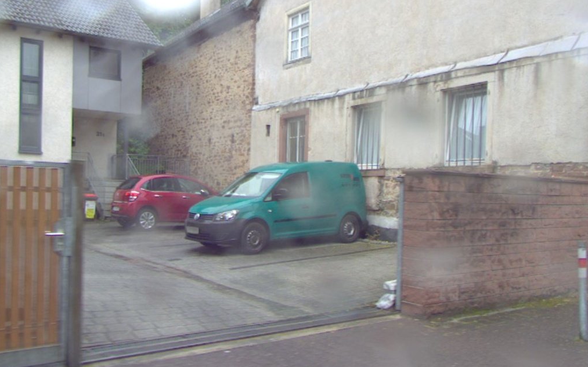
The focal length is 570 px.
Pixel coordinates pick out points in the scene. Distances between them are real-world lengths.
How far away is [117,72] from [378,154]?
1017 centimetres

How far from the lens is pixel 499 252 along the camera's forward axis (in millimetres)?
8105

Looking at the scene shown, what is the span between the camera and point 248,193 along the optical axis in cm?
1146

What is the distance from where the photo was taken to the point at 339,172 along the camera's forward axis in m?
13.1

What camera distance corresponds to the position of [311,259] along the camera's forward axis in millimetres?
10153

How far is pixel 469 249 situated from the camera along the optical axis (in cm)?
761

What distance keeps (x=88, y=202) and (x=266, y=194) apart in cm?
846

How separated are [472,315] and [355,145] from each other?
299 inches

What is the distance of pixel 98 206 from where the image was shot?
18.0 metres

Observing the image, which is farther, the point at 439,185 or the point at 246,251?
the point at 246,251

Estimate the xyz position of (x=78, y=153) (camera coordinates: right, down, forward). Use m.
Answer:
(-7.96, -1.06, 20.26)

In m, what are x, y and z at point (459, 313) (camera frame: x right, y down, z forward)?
(1.97, 1.53, 7.29)

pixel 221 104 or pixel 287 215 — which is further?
pixel 221 104

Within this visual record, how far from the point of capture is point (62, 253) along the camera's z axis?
4249mm

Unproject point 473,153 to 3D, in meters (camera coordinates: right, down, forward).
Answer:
(3.39, -0.55, 11.71)

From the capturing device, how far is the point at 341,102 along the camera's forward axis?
14470mm

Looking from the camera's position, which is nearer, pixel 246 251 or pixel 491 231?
pixel 491 231

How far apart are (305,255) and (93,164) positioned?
42.0ft

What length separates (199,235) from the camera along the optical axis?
1123 cm

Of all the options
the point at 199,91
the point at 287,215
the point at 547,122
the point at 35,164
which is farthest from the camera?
the point at 199,91

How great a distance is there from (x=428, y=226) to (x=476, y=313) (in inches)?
48.0

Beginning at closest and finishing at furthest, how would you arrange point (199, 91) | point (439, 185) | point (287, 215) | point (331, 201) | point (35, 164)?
1. point (439, 185)
2. point (287, 215)
3. point (331, 201)
4. point (35, 164)
5. point (199, 91)

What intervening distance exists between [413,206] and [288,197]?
5.04m
